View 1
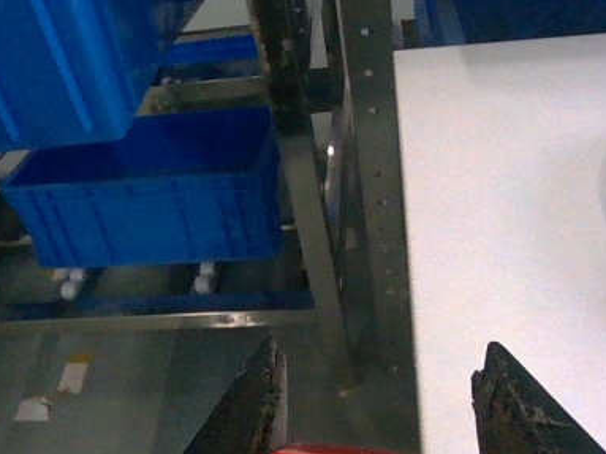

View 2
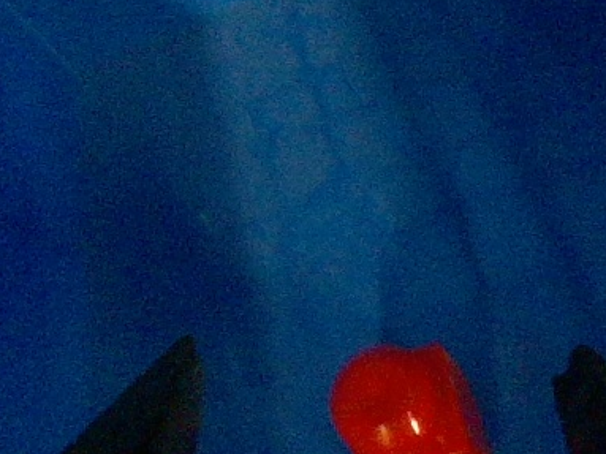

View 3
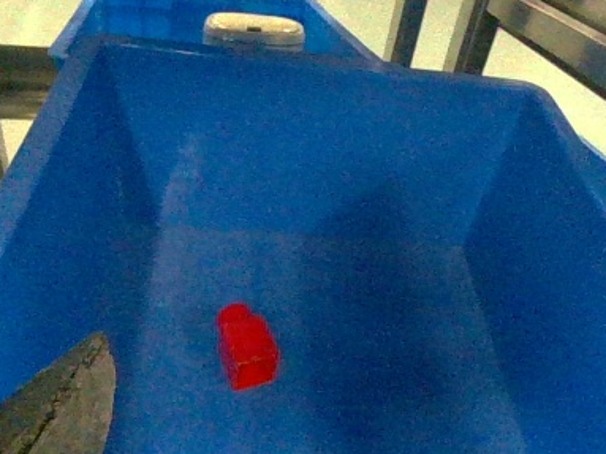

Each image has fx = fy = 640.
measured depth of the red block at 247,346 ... 45.1 cm.
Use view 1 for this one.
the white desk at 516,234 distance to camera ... 37.0 cm.
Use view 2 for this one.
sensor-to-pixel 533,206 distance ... 22.0 cm.
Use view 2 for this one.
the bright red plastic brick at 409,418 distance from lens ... 15.6 cm.
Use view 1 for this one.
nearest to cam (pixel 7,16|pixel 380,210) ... Pixel 7,16.
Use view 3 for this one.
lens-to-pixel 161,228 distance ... 57.6 cm.
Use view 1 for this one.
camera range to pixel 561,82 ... 46.6 cm.
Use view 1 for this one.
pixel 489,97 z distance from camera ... 46.6 cm.
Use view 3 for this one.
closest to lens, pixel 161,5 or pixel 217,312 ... Pixel 217,312.
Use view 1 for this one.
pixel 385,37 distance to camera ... 64.1 cm.
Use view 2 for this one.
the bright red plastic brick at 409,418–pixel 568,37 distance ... 17.0 cm.
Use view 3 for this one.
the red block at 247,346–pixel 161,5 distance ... 66.5 cm.
